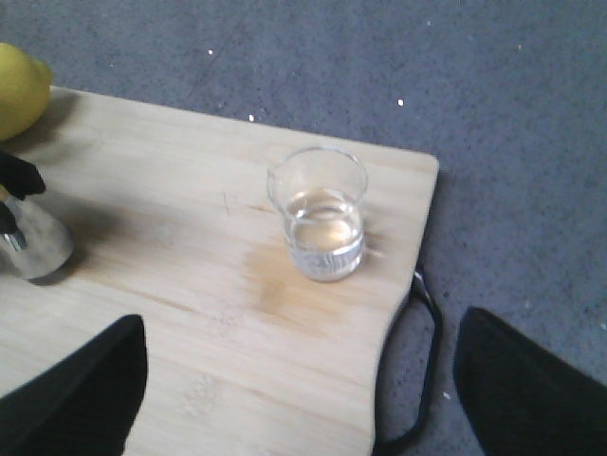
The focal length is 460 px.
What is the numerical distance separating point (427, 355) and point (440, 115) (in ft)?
0.631

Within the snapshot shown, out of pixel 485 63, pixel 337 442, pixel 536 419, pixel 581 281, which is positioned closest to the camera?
pixel 536 419

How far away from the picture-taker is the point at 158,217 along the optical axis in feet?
0.979

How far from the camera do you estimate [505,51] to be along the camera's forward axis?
1.304 feet

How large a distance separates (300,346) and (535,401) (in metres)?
0.164

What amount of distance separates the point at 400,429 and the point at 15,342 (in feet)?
0.682

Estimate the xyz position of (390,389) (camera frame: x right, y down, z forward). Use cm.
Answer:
(4.2, 8.8, 23.8)

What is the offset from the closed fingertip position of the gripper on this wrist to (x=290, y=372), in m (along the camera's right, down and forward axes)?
(-0.009, 0.044, 0.112)

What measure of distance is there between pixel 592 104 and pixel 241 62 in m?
0.289

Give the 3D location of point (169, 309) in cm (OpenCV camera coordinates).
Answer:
(-7.6, 5.0, 25.7)

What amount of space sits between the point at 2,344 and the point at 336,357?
18.1 centimetres

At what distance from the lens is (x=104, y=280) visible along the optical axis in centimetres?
27.2

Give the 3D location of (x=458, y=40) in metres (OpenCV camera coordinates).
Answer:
(0.134, -0.156, 0.413)

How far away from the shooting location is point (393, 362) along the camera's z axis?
0.246 meters

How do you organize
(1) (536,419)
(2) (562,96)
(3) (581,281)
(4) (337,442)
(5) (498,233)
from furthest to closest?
(2) (562,96) → (5) (498,233) → (3) (581,281) → (4) (337,442) → (1) (536,419)

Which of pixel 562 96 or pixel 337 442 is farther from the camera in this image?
pixel 562 96

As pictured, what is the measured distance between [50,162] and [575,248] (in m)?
0.354

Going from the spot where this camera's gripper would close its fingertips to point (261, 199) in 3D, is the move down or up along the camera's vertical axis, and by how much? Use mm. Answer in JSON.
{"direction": "up", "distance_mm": 43}

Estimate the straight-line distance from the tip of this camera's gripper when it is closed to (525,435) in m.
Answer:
0.051

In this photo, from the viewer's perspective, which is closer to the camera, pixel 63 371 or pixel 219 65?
pixel 63 371

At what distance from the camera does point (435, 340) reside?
24.1 cm

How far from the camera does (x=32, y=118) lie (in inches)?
13.70

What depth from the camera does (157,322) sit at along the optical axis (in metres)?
0.253

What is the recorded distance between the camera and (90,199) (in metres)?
0.314

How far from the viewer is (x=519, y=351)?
90 millimetres

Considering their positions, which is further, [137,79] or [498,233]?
[137,79]

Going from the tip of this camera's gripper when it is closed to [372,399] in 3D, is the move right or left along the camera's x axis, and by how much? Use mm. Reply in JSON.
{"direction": "right", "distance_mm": 30}
